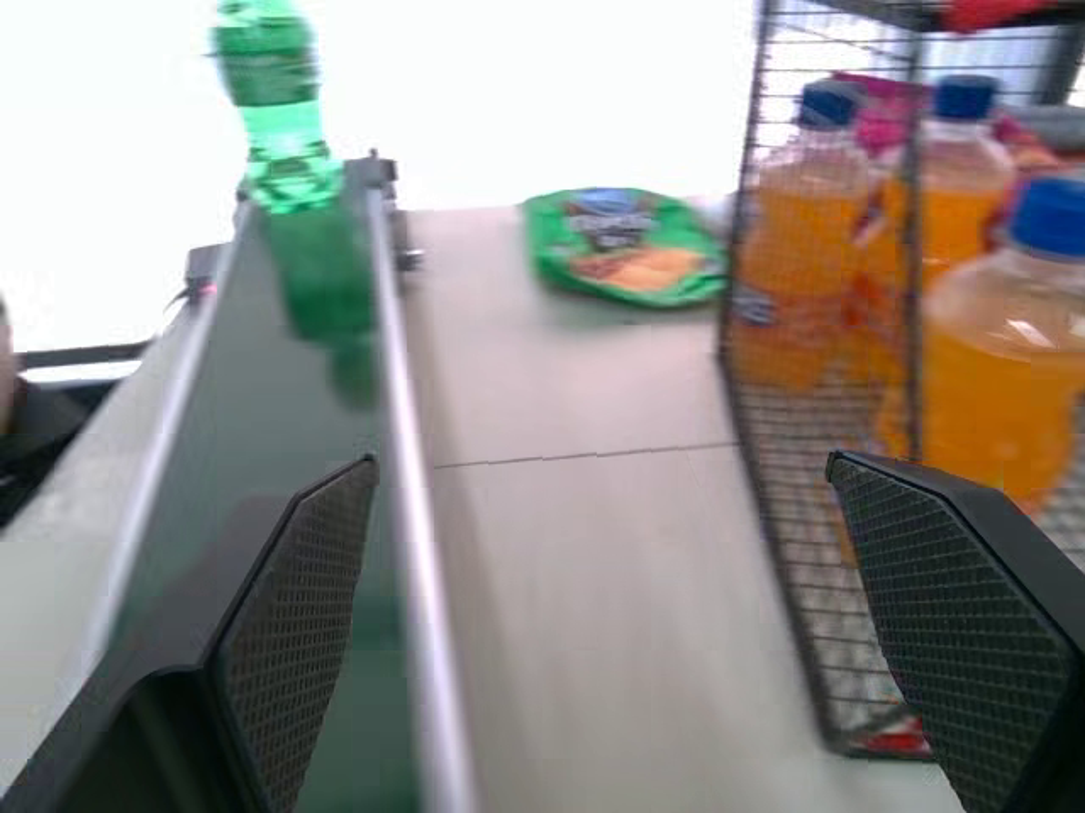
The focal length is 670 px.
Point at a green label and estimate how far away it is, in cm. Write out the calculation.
Location: (261, 80)
Edge pixels: (227, 81), (316, 77)
Size in the image = √((316 − 227)² + (81 − 77)²) = 89 px
Actual size ≈ 5.8 cm
Distance from the camera = focal length × actual size ÷ size in the image = 670 × 5.8 ÷ 89 = 43.7 cm
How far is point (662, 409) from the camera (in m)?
0.373
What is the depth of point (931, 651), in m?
0.077
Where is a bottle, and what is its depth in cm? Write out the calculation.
Location: (801, 270)
Edge pixels: (775, 385), (834, 82)
Size in the image = √((834 − 775)² + (385 − 82)²) = 309 px
Actual size ≈ 15.8 cm
Distance from the camera = focal length × actual size ÷ size in the image = 670 × 15.8 ÷ 309 = 34.3 cm
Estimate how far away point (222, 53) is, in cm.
43.1
